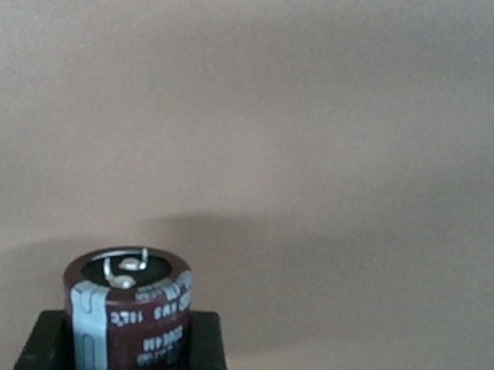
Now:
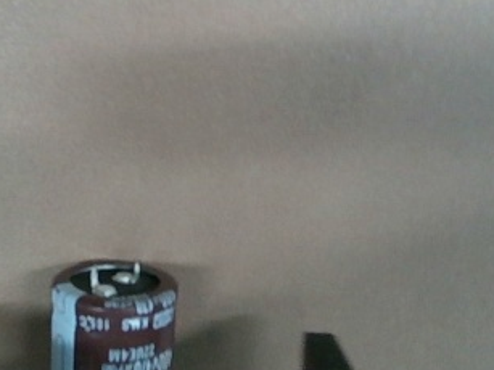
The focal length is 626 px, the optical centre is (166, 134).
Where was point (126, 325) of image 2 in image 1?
moved
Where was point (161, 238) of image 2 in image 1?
[183, 139]
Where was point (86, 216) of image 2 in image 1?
[118, 122]
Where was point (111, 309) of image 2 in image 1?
moved
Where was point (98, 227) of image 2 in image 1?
[130, 131]
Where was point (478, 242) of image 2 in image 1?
[461, 132]
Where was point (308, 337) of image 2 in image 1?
on the gripper
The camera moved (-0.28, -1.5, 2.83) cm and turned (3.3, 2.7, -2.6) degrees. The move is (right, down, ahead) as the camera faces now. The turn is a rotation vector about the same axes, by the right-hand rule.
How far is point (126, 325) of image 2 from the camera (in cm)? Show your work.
Match in image 1: it moved, so can't triangulate
Depth by eye ≈ 13.6 cm
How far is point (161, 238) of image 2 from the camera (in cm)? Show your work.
Match in image 1: (183, 139)
Lens distortion: small
With the camera's turn undone = (183, 139) rotated by (-3.3, -2.7, 2.6) degrees = (152, 175)
Disparity in y = 175 - 238 = -63 px
Pixels from centre = 175 - 134 = 41 px
Depth = (focal length · move down - pixels from centre · move ahead) / disparity = (626 · (-1.5) - 41 · 2.83) / (-63) = (-939 - 116.03) / (-63) = -1055.03 / (-63) = 16.7 cm
